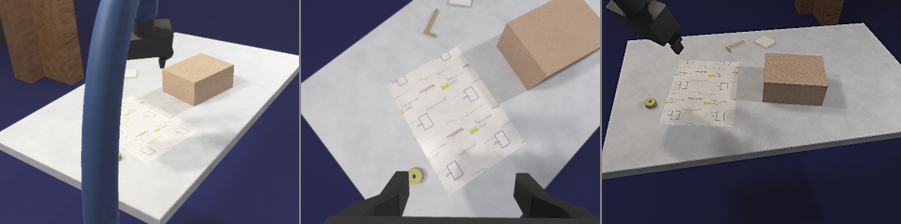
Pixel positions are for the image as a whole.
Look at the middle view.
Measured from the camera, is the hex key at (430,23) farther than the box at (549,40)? yes
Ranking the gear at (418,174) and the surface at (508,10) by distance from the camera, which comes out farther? the surface at (508,10)
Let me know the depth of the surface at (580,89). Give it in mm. roughly 381 millimetres
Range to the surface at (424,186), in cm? roughly 33.6 centimetres
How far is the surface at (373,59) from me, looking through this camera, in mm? roughly 401 millimetres
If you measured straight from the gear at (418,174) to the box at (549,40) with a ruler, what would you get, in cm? roughly 39.5 centimetres
